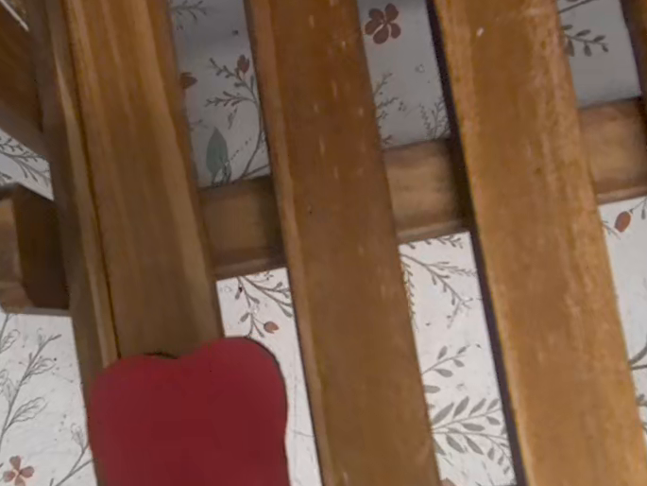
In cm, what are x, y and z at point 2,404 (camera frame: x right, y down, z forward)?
(-14.9, 7.0, 26.9)

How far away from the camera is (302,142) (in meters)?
0.14

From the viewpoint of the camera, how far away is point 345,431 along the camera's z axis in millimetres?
132

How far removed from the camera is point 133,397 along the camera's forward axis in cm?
10.7

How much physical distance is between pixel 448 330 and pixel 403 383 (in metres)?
0.16

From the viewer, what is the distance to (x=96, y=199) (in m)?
0.14

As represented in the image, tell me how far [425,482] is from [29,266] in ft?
0.29

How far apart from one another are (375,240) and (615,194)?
5.4 centimetres

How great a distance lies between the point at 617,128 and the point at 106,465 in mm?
124

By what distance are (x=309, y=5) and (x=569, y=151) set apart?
0.200 feet

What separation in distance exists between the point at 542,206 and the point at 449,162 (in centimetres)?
2.1

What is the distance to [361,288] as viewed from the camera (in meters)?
0.14

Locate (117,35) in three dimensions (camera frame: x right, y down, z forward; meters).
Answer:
(-0.047, -0.043, 0.140)

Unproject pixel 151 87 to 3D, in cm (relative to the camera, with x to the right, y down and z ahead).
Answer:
(-3.9, -3.2, 13.9)

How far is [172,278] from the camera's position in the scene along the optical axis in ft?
0.44

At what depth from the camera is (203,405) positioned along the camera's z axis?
0.356 feet

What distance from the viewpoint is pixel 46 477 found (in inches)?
10.47

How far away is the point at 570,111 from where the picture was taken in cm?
14.3
